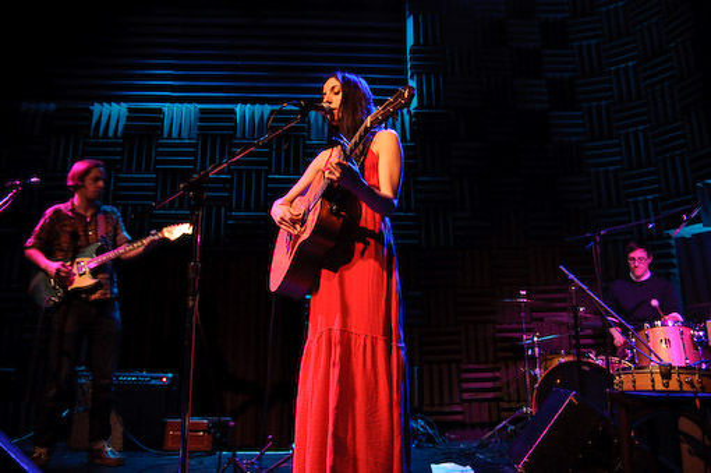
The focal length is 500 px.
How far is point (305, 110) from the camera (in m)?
2.709
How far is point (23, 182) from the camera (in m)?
3.626
